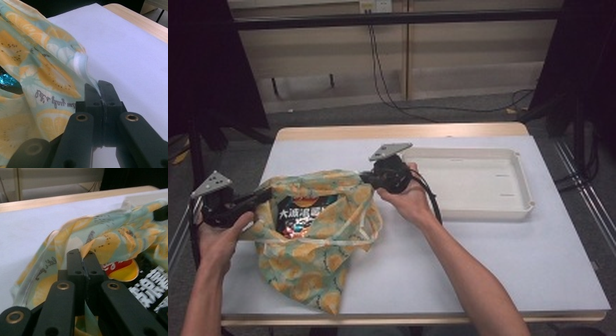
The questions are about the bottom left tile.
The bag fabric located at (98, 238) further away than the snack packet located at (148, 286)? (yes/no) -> No
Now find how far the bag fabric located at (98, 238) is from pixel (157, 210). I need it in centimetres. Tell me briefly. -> A straight line from pixel (157, 210) to the bag fabric located at (98, 238) would be 14.3cm long.
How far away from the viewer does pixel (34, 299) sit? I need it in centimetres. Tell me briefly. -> The estimated depth of pixel (34, 299) from the camera is 13.4cm.
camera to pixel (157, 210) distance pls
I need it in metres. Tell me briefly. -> Pixel (157, 210) lies at roughly 0.236m from the camera.
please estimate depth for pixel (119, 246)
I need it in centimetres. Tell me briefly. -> Pixel (119, 246) appears at a camera distance of 15.3cm.
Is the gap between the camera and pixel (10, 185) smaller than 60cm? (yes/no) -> No
